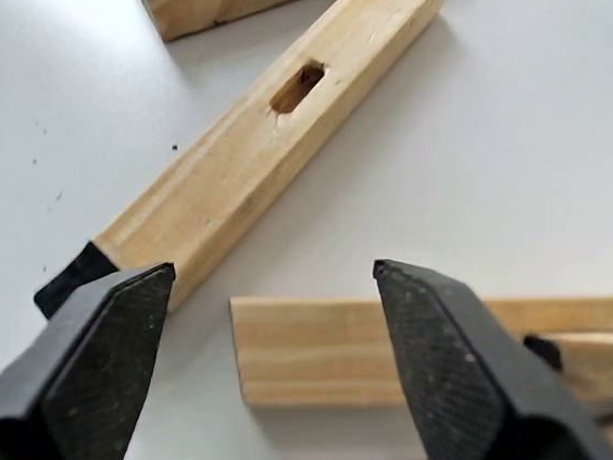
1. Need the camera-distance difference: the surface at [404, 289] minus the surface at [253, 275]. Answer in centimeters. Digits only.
-4.7
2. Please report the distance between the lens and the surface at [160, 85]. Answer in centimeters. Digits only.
15.0
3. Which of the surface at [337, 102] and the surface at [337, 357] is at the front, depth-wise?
surface at [337, 357]
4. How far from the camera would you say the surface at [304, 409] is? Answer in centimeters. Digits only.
11.2
